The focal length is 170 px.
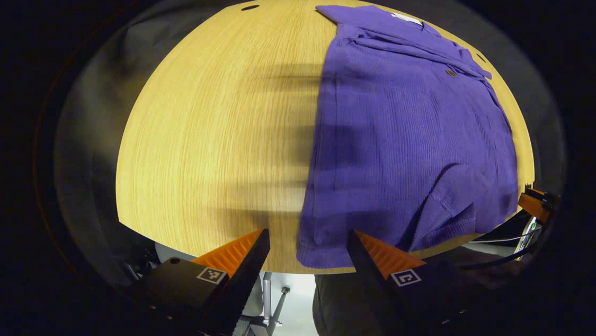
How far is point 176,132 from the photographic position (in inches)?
7.44

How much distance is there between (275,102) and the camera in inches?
7.04

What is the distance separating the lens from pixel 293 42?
0.19 meters

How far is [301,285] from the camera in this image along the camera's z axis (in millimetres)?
869

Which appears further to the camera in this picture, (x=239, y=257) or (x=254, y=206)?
(x=254, y=206)

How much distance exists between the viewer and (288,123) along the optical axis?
6.87 inches

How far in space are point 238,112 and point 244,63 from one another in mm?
95

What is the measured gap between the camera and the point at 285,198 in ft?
0.55

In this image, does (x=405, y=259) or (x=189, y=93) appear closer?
(x=405, y=259)

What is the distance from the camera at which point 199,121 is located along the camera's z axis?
0.19m

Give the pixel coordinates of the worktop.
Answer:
(209, 131)

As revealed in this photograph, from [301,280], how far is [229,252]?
108.5cm

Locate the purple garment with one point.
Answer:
(405, 131)

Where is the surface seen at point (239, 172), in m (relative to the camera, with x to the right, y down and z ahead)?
(-0.063, 0.006, 0.174)

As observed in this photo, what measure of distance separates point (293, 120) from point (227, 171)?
0.313 ft

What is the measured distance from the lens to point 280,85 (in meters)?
0.18

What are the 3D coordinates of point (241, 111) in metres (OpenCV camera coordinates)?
(-0.067, -0.075, 0.181)

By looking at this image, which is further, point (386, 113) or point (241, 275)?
point (386, 113)

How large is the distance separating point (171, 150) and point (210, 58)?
18.2cm
